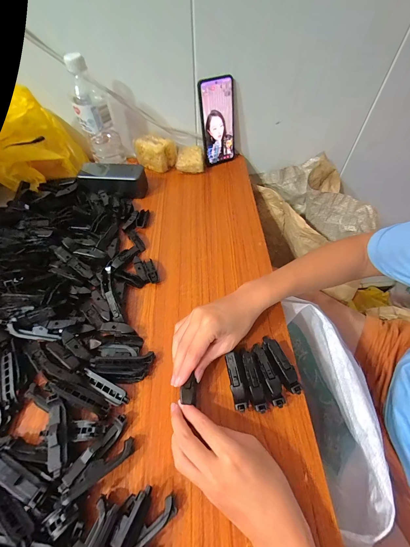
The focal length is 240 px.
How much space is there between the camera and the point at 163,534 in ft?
0.726

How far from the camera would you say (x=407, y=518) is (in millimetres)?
337

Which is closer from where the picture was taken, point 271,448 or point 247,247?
point 271,448

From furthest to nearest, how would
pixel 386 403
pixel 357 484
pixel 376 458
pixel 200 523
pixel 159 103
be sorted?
pixel 159 103, pixel 386 403, pixel 357 484, pixel 376 458, pixel 200 523

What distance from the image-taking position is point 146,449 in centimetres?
25.9

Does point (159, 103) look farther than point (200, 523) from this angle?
Yes

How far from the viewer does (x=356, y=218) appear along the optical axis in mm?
504

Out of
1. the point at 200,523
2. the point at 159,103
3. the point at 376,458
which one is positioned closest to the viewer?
the point at 200,523

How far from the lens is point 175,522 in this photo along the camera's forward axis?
0.226m

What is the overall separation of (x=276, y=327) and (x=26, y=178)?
0.552 meters

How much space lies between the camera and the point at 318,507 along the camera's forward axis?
233mm

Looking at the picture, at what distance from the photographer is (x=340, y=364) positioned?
0.344 meters

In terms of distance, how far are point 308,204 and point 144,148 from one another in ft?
1.320

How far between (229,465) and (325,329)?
0.812 feet

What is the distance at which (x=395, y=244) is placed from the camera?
28.1 cm

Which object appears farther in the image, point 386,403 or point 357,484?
point 386,403

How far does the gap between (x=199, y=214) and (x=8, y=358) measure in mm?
381

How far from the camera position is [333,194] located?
50.6 cm

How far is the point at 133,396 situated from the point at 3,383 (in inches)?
6.16

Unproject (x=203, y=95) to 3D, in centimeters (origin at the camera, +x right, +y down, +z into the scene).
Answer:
(-0.4, -36.9, 49.3)

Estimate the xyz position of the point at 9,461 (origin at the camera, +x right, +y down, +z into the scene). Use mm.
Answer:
(-196, 188, 238)

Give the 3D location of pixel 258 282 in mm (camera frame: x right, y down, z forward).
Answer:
(71, 11, 313)

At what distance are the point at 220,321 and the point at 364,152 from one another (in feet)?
2.673
